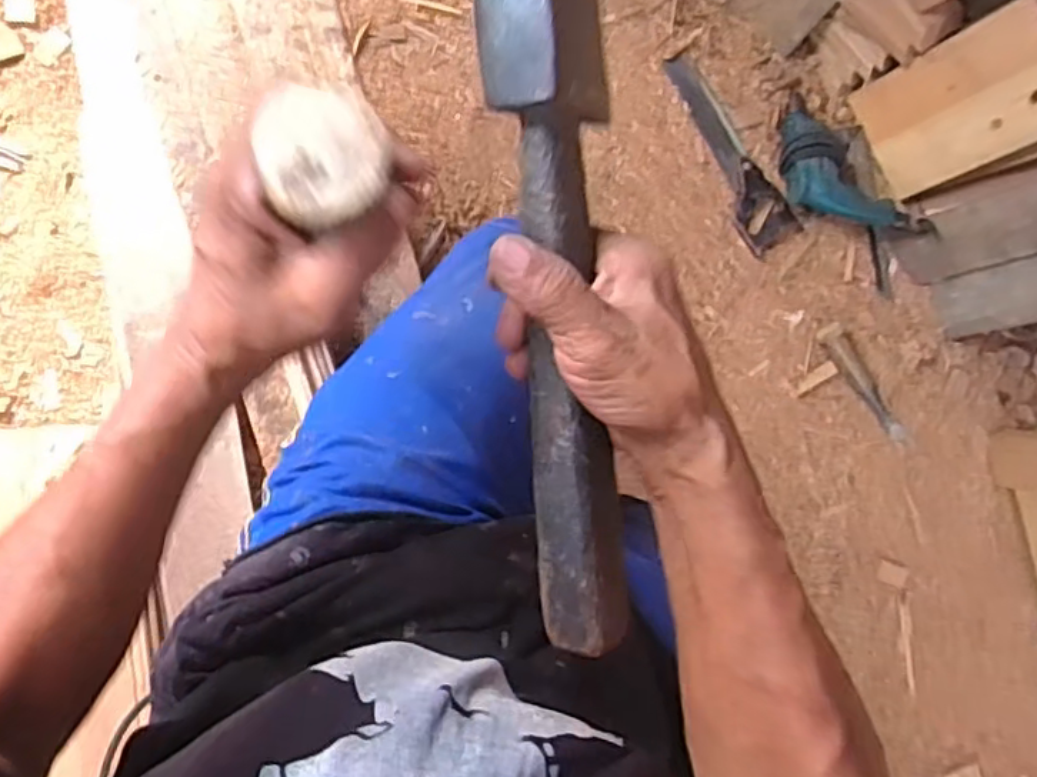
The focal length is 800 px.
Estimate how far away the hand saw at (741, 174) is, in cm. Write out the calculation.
Endpoints: (662, 64), (780, 242)
Real size ≈ 35.1 cm
Size in the image = √((780 - 662)² + (242 - 64)²) = 214 px
Distance from the camera = focal length · real size / size in the image = 800 · 35.1 / 214 = 131.2 cm
